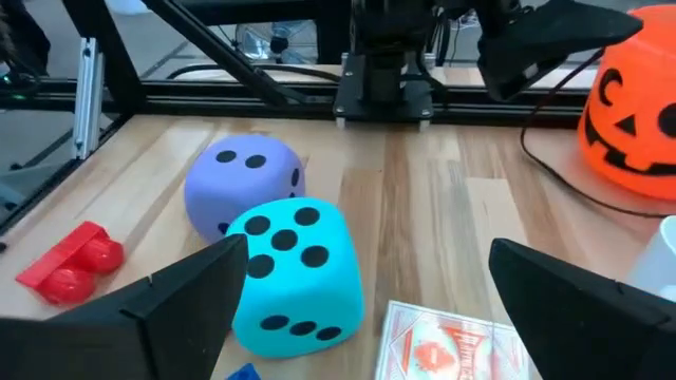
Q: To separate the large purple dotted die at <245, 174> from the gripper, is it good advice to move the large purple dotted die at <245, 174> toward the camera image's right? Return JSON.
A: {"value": "no"}
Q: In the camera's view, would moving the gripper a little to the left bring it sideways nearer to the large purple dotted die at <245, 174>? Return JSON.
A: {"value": "yes"}
